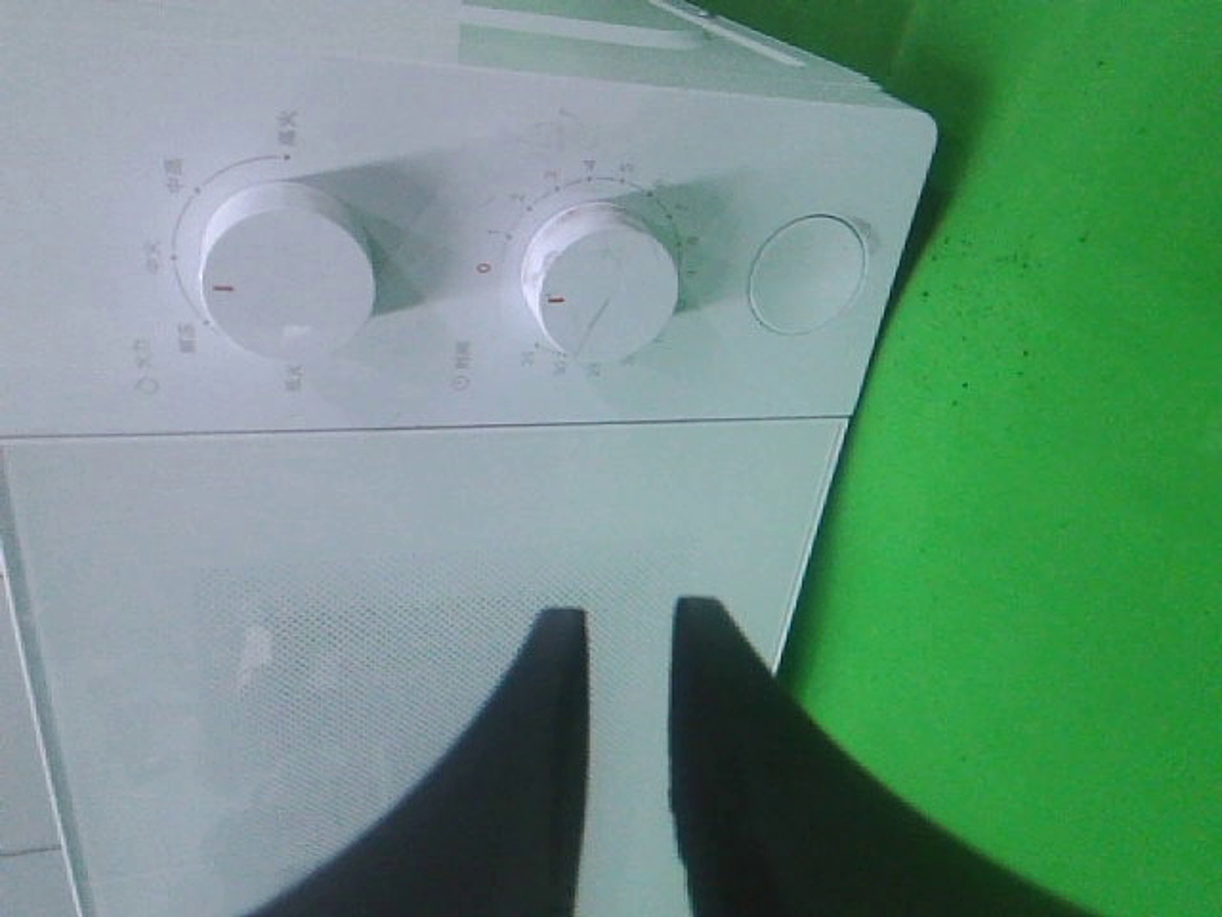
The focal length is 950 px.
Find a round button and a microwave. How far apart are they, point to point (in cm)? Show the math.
Round button: at (808, 276), depth ≈ 26.1 cm
Microwave: at (419, 574), depth ≈ 28.7 cm
Offset across the image ≈ 14.1 cm
Depth offset = 28.7 − 26.1 = 2.6 cm
Total distance = √(offset across the image² + depth offset²) = √(14.1² + 2.6²) = 14.3 cm
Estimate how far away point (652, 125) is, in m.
0.229
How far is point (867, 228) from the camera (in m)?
0.258
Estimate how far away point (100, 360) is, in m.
0.228
